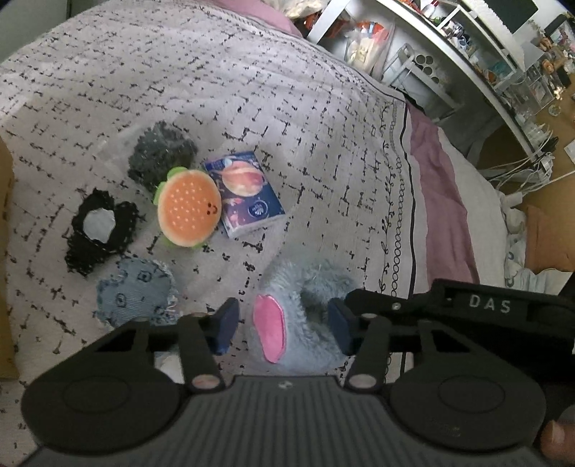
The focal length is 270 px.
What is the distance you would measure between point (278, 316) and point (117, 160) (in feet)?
0.660

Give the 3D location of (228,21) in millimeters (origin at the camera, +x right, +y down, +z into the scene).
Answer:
(-116, -450, 407)

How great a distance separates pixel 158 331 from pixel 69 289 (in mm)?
139

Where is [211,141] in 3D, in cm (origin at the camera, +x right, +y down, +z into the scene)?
(-7.6, -10.2, 25.8)

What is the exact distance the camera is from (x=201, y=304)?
0.620 ft

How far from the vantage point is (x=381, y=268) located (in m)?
0.290

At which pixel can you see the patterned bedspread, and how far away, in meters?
(251, 90), 0.317 meters

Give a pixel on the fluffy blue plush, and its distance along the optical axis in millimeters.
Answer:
(305, 306), 153 millimeters

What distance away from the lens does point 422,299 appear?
11.5 cm

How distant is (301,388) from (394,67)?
3.960ft

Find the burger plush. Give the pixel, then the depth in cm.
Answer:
(189, 212), 18.4 cm

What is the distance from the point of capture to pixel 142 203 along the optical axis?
20.3cm

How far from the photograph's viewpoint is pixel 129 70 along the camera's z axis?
0.262 metres

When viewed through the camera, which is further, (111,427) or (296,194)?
(296,194)

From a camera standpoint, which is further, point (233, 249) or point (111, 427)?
point (233, 249)

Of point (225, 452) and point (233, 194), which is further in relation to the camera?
point (233, 194)

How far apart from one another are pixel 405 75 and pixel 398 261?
1027mm

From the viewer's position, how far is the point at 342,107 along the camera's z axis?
1.301 ft

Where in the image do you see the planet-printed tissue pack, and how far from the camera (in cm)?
(248, 194), 22.0 cm

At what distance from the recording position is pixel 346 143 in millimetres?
352

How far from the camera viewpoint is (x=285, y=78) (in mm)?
370
